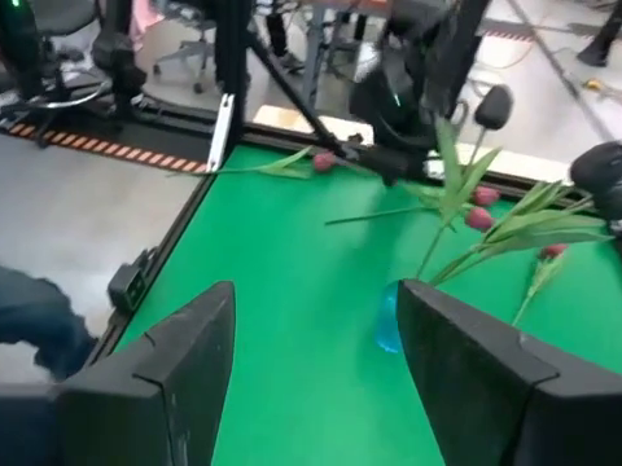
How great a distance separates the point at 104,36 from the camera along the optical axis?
765mm

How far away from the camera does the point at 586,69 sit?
152.11 inches

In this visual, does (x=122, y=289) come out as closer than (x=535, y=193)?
No

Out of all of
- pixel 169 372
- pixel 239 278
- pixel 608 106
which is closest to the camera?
pixel 169 372

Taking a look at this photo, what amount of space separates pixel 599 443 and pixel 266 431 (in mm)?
462

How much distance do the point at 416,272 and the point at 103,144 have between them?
208.9 cm

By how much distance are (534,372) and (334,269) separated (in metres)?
0.588

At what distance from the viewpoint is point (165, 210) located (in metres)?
1.895

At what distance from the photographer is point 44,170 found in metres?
1.984

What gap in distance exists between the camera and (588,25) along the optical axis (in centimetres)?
470.3

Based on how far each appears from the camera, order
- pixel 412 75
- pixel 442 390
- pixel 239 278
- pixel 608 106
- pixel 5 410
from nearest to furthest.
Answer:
pixel 5 410 → pixel 442 390 → pixel 412 75 → pixel 239 278 → pixel 608 106

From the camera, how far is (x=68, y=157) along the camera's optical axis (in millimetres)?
2084

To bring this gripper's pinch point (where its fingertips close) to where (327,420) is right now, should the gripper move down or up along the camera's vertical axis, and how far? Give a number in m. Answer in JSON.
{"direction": "down", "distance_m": 0.197}

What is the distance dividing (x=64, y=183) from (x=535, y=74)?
374.7 centimetres

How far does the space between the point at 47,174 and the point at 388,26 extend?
6.623 feet

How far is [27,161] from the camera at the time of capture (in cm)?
201.6

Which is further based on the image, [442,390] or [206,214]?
[206,214]

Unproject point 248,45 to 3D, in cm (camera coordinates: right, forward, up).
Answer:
(-11.3, 73.7, 33.4)

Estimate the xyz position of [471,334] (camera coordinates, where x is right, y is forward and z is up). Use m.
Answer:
(0.029, 0.079, -0.018)

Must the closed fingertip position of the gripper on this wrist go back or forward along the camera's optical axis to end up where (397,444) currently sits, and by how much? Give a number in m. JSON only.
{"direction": "forward", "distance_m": 0.368}

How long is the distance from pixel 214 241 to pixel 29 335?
472mm

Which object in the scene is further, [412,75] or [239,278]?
[239,278]

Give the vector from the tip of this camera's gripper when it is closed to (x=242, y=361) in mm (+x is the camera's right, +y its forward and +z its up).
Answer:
(-86, 408, -143)

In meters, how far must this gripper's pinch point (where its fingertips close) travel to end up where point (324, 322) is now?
0.483

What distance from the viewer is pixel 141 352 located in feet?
0.213

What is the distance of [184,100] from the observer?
265.4 cm

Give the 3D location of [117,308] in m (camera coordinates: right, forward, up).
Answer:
(-0.255, 0.528, -0.100)
